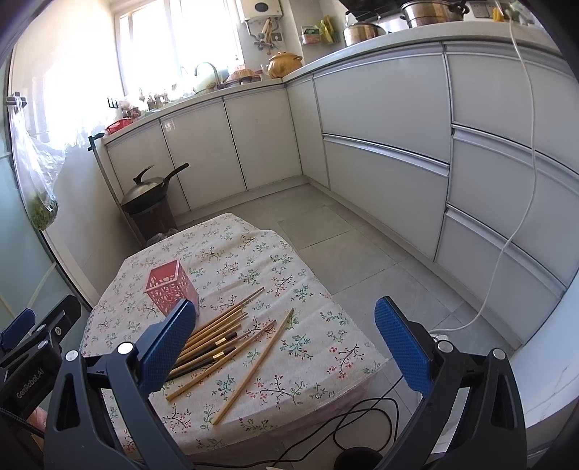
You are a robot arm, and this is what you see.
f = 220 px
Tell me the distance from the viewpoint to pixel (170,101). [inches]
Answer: ~56 in.
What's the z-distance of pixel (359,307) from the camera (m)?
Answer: ~0.65 m.
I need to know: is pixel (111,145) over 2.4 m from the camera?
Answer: No.
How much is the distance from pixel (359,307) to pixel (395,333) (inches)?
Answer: ~24 in.
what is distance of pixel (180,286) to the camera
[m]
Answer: ~0.36 m.
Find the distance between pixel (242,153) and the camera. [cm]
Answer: ~131 cm.
